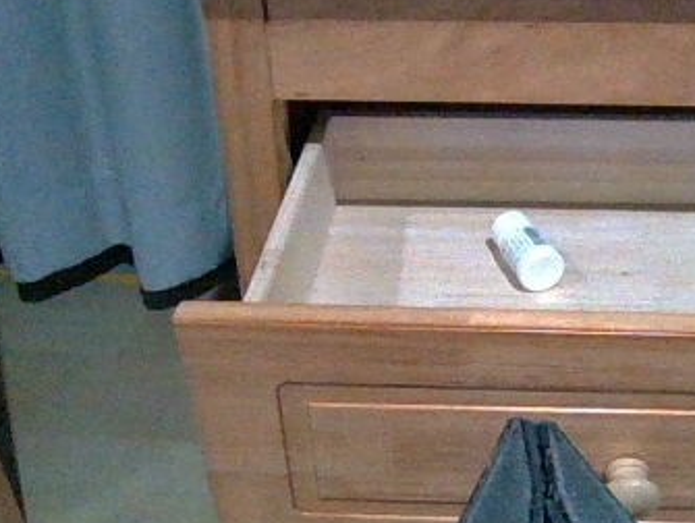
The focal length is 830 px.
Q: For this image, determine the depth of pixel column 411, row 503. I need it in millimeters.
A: ~372 mm
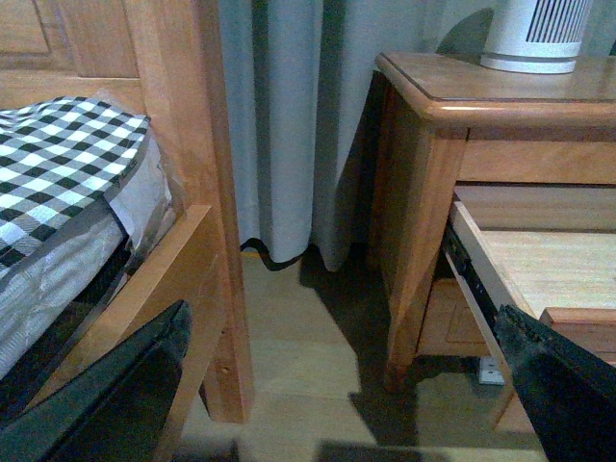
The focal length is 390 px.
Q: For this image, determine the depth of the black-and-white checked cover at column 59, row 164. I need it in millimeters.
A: ~259 mm
